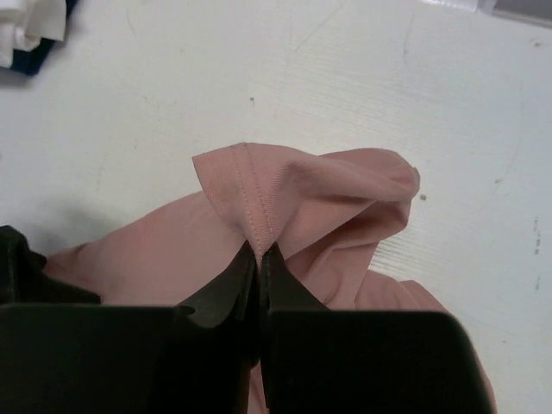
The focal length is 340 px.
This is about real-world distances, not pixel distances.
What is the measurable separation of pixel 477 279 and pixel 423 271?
0.05 meters

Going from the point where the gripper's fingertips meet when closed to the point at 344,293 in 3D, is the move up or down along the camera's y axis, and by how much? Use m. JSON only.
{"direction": "down", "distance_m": 0.057}

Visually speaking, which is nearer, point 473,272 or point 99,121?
point 473,272

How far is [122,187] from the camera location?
0.37 metres

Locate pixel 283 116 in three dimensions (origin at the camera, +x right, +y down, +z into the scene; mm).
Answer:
(7, -102, 360)

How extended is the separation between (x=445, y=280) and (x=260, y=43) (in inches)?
12.46

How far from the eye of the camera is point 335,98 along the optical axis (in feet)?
1.17

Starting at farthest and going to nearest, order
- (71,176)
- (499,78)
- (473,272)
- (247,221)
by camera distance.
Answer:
1. (71,176)
2. (499,78)
3. (473,272)
4. (247,221)

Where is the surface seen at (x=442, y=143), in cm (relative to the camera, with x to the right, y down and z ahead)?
(16.6, -6.9, 33.6)

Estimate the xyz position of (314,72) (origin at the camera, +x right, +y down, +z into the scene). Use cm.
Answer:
(4.1, -15.1, 36.5)

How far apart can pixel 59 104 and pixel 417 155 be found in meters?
0.41

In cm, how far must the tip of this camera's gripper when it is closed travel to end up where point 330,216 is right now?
5.7

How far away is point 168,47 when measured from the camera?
0.39 m

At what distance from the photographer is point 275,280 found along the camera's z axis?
3.81 inches

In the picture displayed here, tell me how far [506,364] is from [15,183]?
537 mm

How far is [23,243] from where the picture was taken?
21.1 centimetres

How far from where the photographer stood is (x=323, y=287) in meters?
0.30

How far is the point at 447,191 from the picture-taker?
32.7 centimetres

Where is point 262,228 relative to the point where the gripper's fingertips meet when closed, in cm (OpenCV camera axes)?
(0.1, -1.0, -1.3)

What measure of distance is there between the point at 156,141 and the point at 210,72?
0.10 meters

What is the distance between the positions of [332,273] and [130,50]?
34.6 centimetres

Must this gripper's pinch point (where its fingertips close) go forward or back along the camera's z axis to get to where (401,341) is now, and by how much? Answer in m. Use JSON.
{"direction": "back", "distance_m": 0.117}

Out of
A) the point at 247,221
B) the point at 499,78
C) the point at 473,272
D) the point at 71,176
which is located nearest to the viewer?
the point at 247,221

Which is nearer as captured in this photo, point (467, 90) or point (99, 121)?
point (467, 90)

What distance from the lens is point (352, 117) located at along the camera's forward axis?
35.1 cm

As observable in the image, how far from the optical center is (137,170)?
36.7 centimetres

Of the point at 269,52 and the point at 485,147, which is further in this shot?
the point at 269,52
